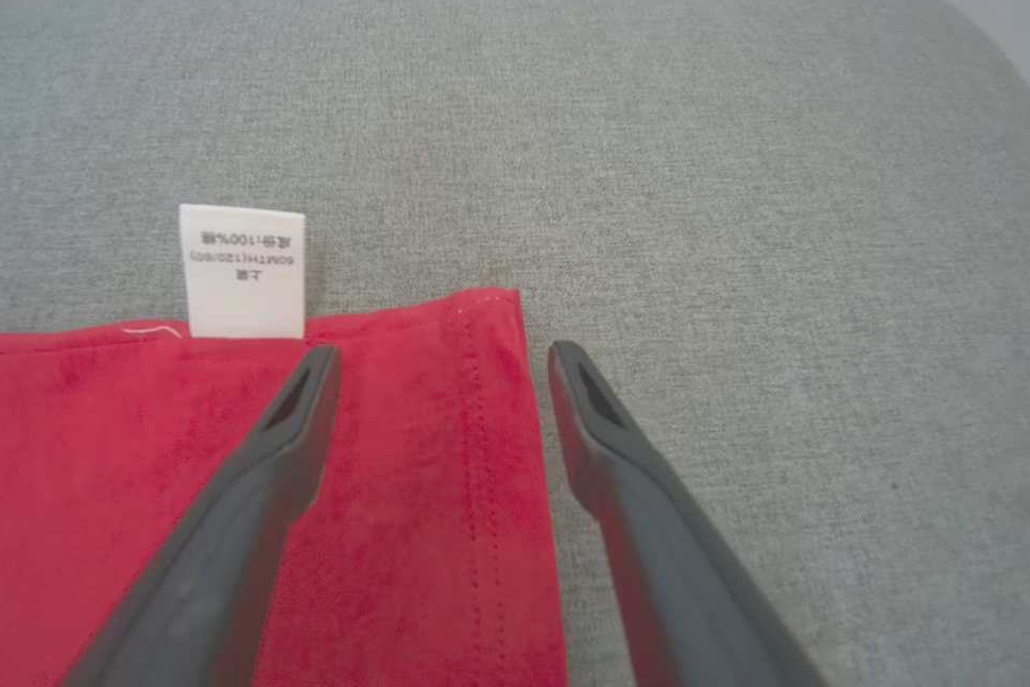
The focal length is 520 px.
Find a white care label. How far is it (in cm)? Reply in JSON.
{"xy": [242, 244], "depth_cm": 11.3}
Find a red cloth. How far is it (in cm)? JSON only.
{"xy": [1, 457], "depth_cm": 12.3}
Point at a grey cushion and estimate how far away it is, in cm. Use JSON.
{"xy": [733, 152], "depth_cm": 17.4}
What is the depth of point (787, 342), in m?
0.144
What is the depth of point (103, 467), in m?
0.123
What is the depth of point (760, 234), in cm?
15.9
